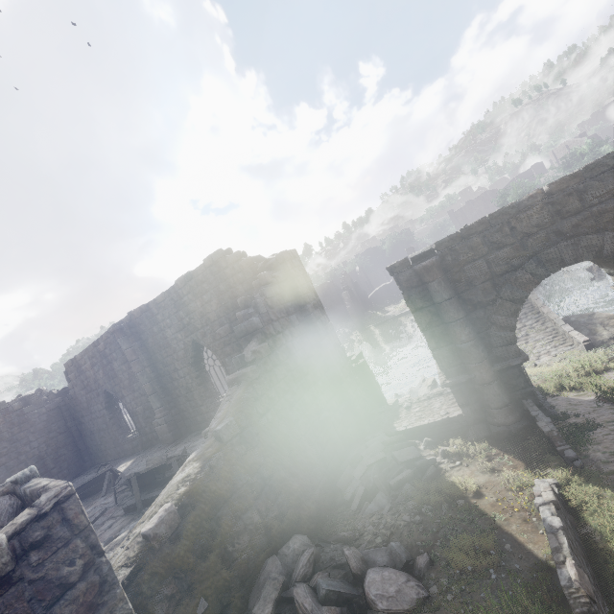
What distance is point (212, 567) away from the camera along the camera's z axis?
17.1ft

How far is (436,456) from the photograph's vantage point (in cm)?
870

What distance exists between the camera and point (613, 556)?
4.07 metres

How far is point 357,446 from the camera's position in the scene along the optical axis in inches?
400

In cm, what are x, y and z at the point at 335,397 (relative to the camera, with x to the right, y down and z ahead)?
(102, 328, 1109)

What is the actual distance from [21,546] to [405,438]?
355 inches

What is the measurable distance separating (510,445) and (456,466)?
1.53 meters

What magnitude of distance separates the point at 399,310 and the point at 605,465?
35.9m

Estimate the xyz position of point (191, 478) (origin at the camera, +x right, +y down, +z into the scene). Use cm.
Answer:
(-218, 323, 579)

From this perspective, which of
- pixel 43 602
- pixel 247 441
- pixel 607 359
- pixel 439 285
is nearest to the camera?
pixel 43 602

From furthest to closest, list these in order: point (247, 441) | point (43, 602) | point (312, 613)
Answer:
1. point (247, 441)
2. point (312, 613)
3. point (43, 602)

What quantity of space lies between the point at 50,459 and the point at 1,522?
20.6m

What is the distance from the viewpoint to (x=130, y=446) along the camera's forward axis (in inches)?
727

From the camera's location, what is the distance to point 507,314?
8.06 metres

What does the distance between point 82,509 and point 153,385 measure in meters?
13.1

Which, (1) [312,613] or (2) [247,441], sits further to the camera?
(2) [247,441]

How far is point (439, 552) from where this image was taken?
5457mm

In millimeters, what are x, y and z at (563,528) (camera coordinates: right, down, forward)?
(3293, 2838, 3939)

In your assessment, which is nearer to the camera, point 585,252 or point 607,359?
point 585,252

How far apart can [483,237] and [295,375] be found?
6.59 m

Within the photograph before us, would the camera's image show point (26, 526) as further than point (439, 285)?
No

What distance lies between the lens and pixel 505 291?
8.00 metres

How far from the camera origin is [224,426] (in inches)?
267
